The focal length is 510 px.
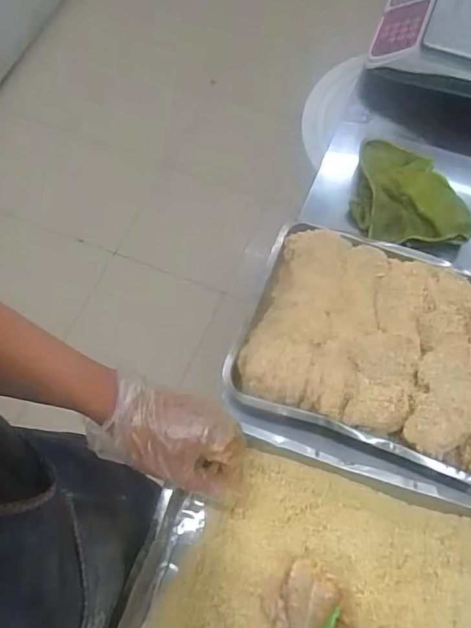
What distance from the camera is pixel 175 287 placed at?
170.4 centimetres

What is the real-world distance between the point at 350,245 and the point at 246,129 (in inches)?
51.41

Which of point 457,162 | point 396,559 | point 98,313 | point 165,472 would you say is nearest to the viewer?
point 165,472

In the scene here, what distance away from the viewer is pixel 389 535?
1.874ft

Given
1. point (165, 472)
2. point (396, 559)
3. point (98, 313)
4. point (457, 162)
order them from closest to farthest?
point (165, 472) → point (396, 559) → point (457, 162) → point (98, 313)

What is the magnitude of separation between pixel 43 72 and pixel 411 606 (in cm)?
196.9

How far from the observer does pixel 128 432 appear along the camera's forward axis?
0.492 meters

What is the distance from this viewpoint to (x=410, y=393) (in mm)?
590

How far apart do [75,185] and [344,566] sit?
5.347 ft

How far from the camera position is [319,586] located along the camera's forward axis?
1.785 feet

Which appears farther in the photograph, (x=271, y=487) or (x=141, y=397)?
(x=271, y=487)

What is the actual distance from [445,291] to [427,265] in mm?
44

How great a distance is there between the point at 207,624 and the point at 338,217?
583 millimetres

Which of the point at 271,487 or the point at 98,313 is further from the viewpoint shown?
the point at 98,313

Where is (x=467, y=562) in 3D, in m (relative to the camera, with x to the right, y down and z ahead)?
(0.264, 0.283, 0.547)

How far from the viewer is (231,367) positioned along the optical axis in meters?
0.640

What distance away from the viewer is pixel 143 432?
0.491 metres

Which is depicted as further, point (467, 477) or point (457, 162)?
point (457, 162)

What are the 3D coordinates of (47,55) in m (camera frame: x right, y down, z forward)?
(-0.647, -0.894, 1.858)

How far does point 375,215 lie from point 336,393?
0.306 meters

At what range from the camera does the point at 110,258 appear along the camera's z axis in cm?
174.3

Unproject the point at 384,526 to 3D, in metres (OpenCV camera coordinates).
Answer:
(0.175, 0.250, 0.575)

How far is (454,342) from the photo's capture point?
617 mm
